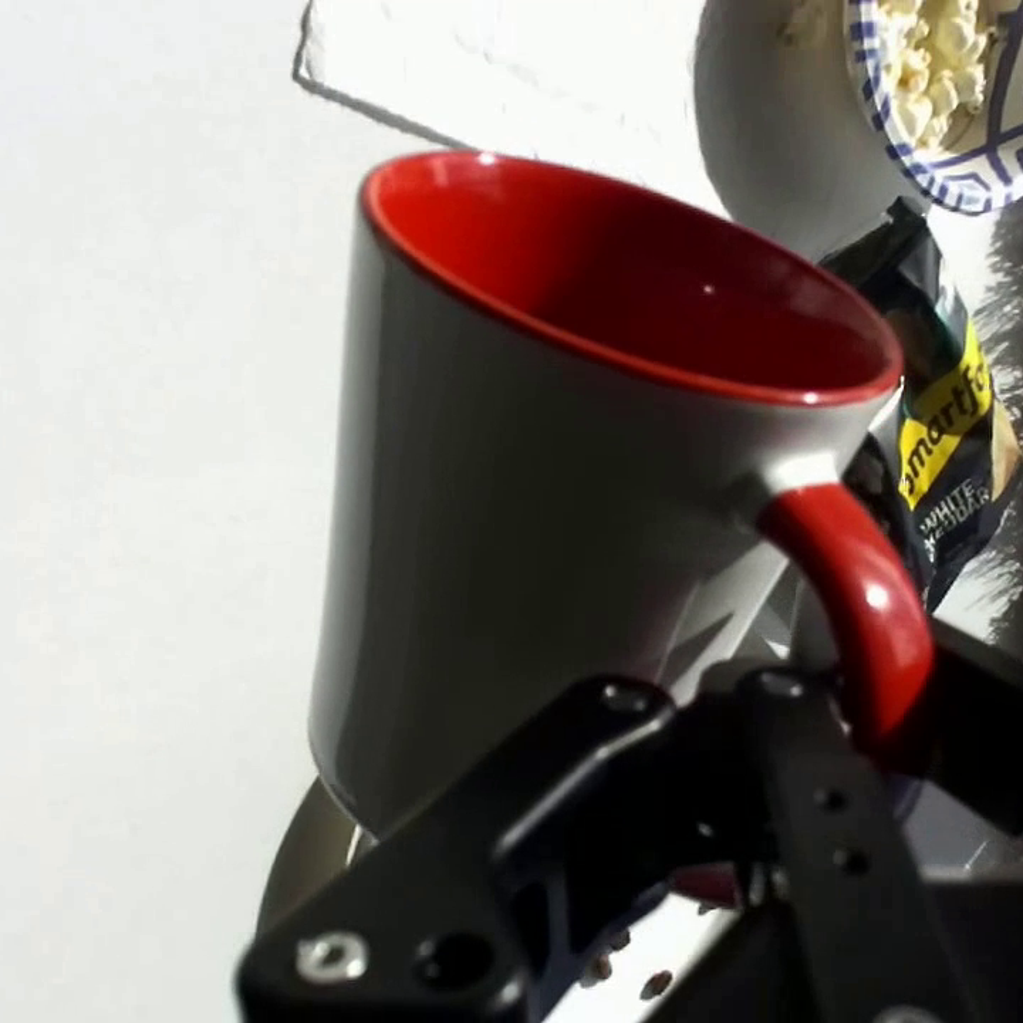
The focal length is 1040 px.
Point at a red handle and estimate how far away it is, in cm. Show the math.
Pixel: (865, 596)
Endpoints: (806, 486), (912, 718)
Apparent span = sqrt((912 - 806)**2 + (718 - 486)**2) = 255 px
Real span ~ 3.3 cm
Distance from the camera = focal length * real span / apparent span = 1040 * 3.3 / 255 = 13.5 cm
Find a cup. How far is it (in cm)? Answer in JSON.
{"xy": [542, 539], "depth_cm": 13.9}
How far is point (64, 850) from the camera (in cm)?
29.7
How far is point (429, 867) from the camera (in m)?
0.095
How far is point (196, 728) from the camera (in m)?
0.314
